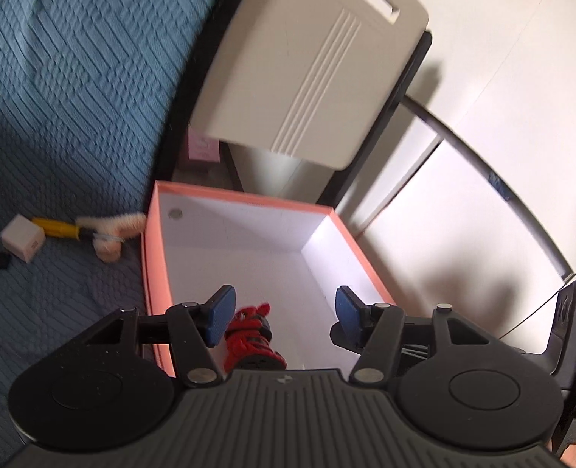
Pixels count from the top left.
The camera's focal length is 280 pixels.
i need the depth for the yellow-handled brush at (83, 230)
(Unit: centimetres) The yellow-handled brush at (83, 230) sits about 31.2cm away.
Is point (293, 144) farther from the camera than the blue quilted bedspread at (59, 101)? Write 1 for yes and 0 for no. 1
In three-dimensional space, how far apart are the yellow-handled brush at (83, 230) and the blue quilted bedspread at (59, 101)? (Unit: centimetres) Looks like 17.4cm.
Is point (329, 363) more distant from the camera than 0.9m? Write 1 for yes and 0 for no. 0
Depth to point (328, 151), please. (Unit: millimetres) It's about 452mm away.
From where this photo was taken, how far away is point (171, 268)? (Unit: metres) I'd say 0.385m.
